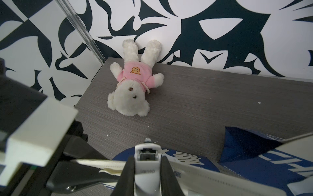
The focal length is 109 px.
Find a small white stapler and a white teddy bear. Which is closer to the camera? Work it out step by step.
Small white stapler: pixel (147, 167), depth ≈ 7.7 cm
White teddy bear: pixel (133, 84), depth ≈ 37.0 cm
Comparison: 7.7 < 37.0
Answer: small white stapler
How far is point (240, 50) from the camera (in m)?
0.376
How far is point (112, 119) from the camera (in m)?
0.448
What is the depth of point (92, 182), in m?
0.135
